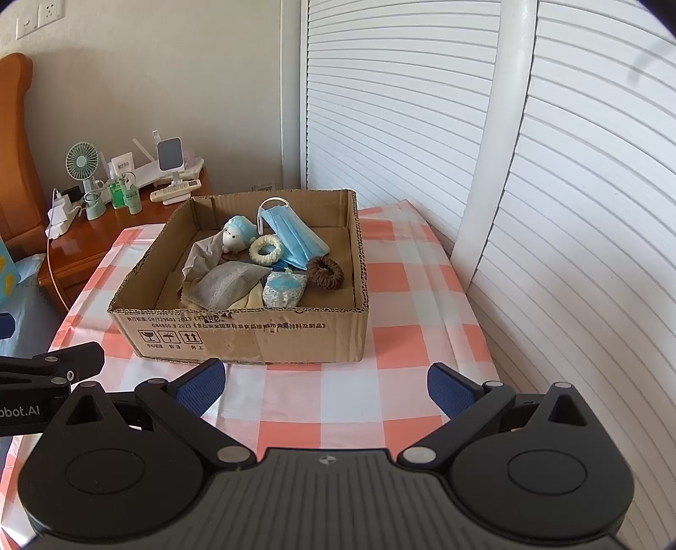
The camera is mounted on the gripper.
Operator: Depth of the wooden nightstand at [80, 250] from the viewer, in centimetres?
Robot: From where the picture was taken, the wooden nightstand at [80, 250] is about 56.3 cm away.
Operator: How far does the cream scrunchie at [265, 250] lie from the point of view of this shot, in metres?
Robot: The cream scrunchie at [265, 250] sits 0.412 m from the camera.
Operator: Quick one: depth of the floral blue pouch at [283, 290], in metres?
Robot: From where the picture was taken, the floral blue pouch at [283, 290] is about 0.335 m away.
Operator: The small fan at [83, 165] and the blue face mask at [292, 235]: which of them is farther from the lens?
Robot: Of the small fan at [83, 165] and the blue face mask at [292, 235], the one sitting further away is the small fan.
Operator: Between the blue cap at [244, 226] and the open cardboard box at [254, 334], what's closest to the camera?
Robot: The blue cap at [244, 226] and the open cardboard box at [254, 334] differ in depth, and the closer of them is the open cardboard box.
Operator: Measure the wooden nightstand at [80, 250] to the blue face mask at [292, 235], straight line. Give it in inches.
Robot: The segment joining the wooden nightstand at [80, 250] and the blue face mask at [292, 235] has a length of 22.2 in.
